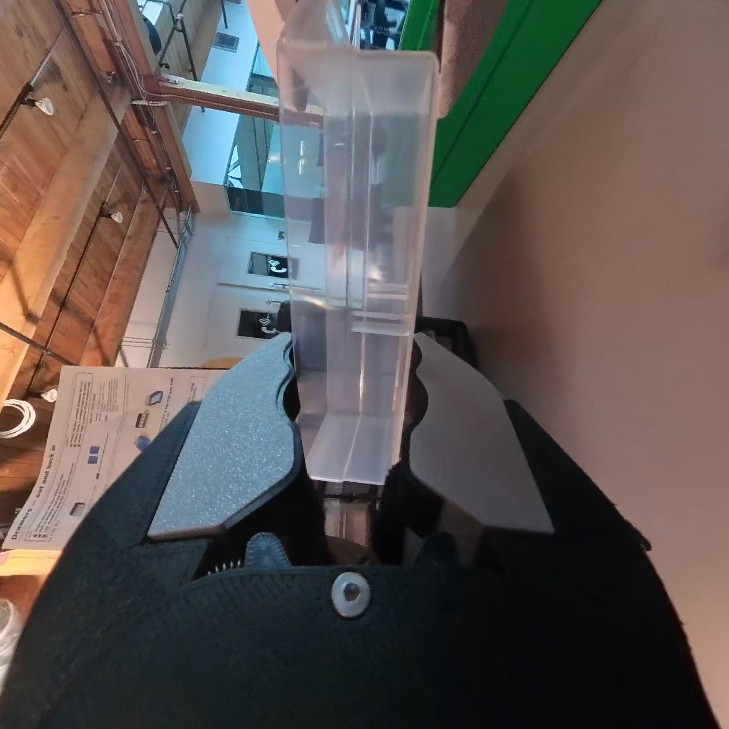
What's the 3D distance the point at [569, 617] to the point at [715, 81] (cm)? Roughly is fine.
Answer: 25cm
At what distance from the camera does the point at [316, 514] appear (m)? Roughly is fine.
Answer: 0.27m
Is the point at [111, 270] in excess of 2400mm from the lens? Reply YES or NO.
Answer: YES
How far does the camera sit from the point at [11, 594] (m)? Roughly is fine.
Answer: 2.80m
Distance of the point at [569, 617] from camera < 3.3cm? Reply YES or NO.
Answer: NO
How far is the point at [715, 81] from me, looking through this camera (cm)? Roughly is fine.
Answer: 17cm
